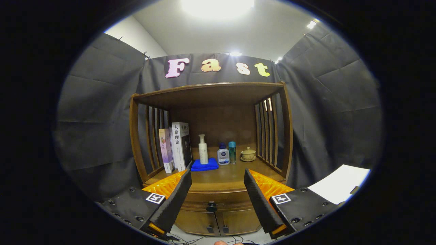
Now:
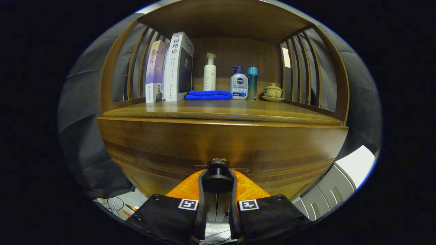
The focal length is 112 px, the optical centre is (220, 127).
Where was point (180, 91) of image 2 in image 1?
[186, 165]
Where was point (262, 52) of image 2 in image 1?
[239, 119]
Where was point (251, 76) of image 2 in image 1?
[231, 148]
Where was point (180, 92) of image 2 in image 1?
[186, 166]
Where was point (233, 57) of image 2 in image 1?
[218, 128]
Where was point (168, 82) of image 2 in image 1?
[178, 163]
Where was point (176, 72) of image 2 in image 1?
[182, 157]
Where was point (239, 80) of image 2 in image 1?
[222, 153]
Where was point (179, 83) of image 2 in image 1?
[185, 161]
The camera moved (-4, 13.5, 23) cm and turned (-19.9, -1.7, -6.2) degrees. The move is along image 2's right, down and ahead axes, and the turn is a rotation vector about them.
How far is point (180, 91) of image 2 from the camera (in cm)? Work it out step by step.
In image 1: (186, 165)
Lens distortion: too large to triangulate
Estimated depth ≈ 28.9 cm
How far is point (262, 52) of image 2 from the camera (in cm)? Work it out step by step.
In image 1: (239, 119)
Lens distortion: too large to triangulate
Estimated depth ≈ 37.0 cm
